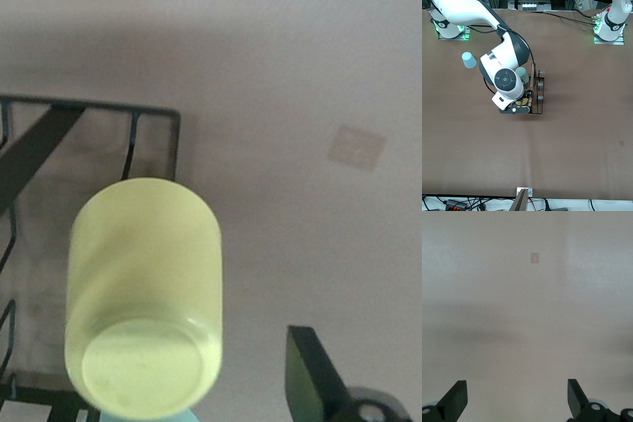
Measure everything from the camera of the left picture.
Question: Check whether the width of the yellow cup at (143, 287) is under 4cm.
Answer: no

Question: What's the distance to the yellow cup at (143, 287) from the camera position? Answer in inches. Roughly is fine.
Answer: about 8in

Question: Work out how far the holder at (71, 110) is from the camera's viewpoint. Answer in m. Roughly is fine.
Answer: about 0.30m

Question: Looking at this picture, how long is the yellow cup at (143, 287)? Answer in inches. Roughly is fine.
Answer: about 4in

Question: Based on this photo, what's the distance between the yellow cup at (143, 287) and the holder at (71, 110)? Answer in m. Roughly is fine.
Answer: about 0.14m

